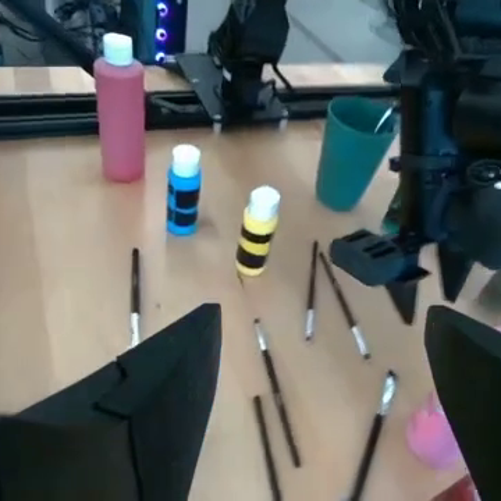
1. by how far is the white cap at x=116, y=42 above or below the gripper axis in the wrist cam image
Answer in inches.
Up: 3.5in
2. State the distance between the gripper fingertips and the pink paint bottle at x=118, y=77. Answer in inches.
~16.9in
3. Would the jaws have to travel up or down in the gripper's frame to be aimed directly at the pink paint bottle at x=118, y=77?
Up
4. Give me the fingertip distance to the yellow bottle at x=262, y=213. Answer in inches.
~12.5in
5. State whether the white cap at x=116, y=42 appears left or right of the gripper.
Left
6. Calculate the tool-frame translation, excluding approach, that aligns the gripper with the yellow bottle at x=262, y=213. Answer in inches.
Left: 1.3in, down: 2.5in
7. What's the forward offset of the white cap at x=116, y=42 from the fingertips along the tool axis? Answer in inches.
~15.4in
